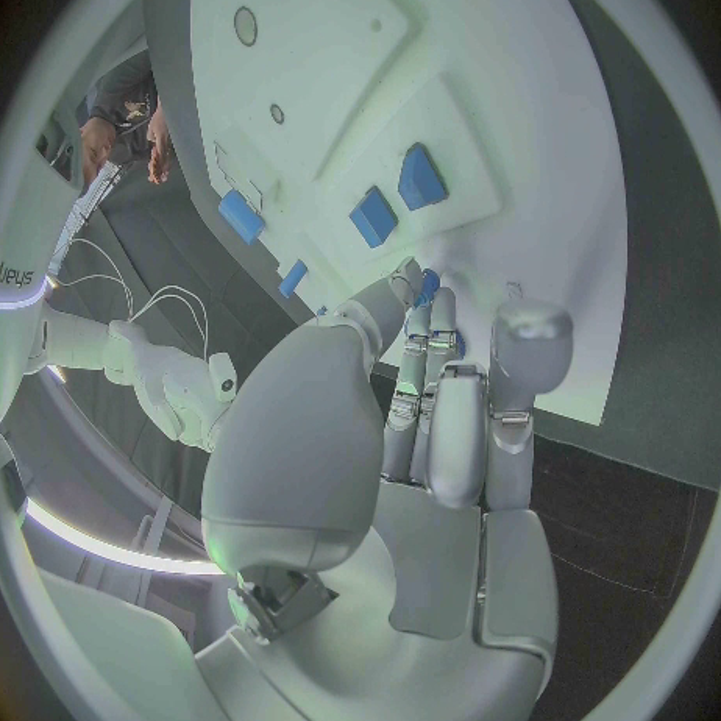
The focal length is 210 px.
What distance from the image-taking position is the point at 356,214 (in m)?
0.105

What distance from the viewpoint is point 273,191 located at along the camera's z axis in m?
0.172

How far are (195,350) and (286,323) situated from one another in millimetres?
563

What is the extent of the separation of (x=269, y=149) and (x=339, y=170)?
2.83 inches

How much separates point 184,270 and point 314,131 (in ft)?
4.498

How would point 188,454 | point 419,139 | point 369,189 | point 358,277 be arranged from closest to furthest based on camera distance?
point 419,139, point 369,189, point 358,277, point 188,454

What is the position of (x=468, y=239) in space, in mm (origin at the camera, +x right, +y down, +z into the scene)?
(58, -52, 98)

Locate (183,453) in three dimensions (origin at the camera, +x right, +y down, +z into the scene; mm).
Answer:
(-1047, 436, 962)

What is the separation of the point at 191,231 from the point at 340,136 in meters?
1.453

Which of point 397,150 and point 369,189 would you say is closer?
point 397,150

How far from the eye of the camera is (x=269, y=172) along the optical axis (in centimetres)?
15.3

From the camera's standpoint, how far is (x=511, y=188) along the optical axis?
63 mm

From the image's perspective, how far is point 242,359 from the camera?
1163 millimetres

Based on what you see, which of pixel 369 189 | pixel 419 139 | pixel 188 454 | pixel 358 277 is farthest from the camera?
pixel 188 454

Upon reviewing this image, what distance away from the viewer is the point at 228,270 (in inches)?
43.97

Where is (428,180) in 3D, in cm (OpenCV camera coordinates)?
(2.8, -6.1, 7.5)

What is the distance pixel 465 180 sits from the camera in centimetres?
7.1

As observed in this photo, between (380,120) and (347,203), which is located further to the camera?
(347,203)

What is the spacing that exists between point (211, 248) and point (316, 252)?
1.287 m

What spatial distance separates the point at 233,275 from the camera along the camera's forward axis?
113.1cm

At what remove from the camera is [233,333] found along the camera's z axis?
1134 millimetres

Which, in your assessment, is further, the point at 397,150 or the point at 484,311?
the point at 484,311

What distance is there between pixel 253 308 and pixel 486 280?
1.328 metres
